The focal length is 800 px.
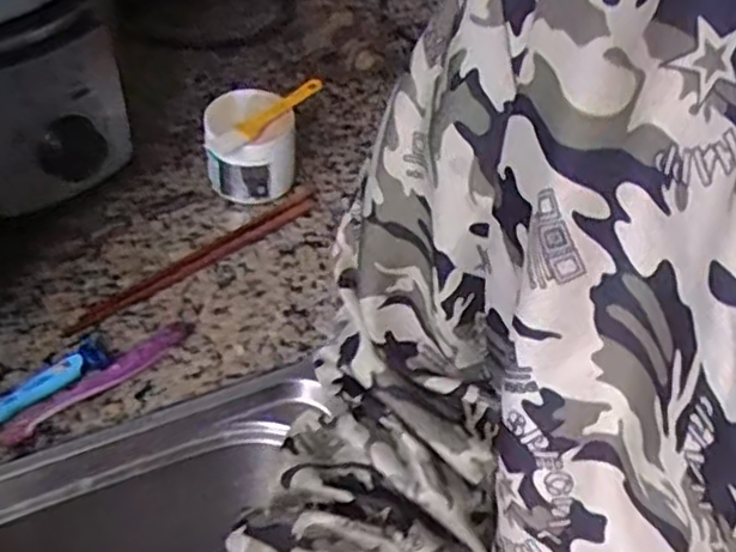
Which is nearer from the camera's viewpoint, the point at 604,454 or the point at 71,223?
the point at 604,454

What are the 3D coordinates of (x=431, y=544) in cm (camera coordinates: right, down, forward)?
(2.9, 12.4, 36.2)

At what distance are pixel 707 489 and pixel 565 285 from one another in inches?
2.77

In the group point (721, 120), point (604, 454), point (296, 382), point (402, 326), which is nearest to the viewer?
point (721, 120)

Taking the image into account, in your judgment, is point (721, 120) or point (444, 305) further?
point (444, 305)

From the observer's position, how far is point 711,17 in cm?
20.6

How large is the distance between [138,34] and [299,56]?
16.8cm

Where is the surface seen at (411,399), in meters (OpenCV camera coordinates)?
(0.021, 0.060, 0.385)

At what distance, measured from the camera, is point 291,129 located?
2.329ft

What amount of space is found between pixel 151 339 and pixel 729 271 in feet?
1.556

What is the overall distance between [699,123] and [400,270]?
16.7 centimetres

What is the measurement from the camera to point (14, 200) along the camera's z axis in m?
0.614

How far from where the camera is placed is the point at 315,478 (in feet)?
1.271

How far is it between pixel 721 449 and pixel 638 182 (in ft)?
0.250

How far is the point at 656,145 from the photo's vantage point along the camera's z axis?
0.221 metres

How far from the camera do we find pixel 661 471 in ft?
0.747

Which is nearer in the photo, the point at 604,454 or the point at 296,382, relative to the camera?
the point at 604,454

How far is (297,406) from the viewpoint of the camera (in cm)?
59.0

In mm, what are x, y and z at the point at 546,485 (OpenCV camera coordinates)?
(60, 71, 264)

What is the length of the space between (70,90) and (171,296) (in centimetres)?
17.1

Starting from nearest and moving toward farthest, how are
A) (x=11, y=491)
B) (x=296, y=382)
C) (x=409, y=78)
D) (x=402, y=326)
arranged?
(x=409, y=78), (x=402, y=326), (x=11, y=491), (x=296, y=382)

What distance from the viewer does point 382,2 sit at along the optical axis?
97.3 cm

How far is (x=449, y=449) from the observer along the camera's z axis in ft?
1.253
